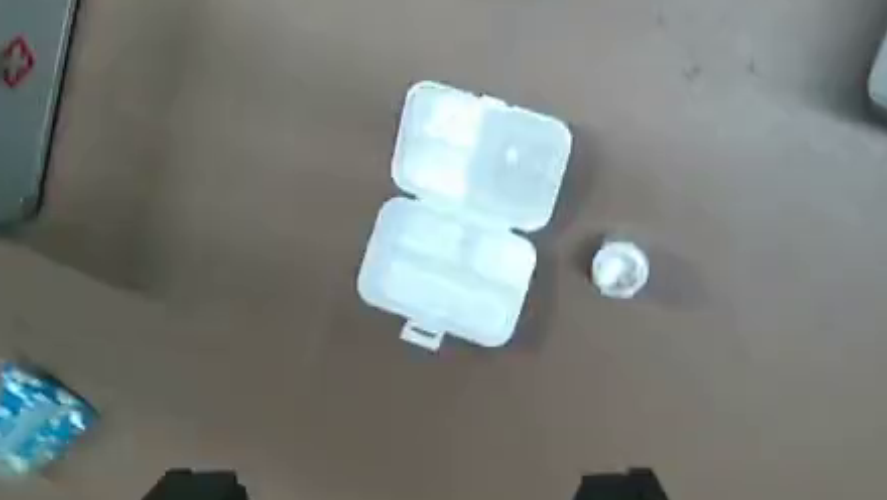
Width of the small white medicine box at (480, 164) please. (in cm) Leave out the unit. 10.0
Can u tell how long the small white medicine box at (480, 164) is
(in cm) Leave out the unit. 16.4
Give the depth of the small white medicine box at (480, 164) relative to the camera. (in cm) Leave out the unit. 49.8
